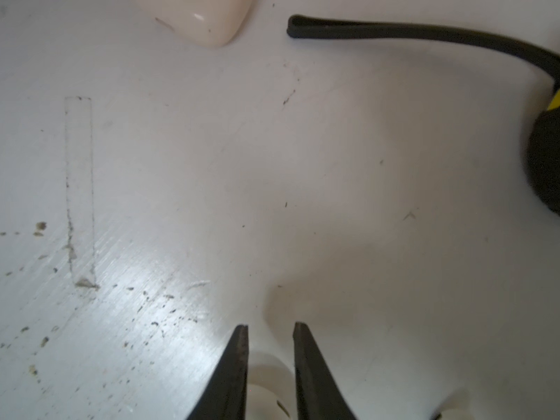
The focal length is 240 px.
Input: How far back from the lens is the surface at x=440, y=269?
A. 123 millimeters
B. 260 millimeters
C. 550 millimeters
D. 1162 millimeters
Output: A.
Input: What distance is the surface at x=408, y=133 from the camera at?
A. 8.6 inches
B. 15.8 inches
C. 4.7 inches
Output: C.
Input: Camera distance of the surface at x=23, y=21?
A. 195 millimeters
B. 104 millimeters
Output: B.
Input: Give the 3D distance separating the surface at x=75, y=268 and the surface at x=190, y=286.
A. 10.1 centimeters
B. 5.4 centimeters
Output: B.
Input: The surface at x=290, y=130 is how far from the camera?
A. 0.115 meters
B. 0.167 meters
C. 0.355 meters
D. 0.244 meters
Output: A.
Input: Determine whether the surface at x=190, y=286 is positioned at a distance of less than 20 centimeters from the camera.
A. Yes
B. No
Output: A.
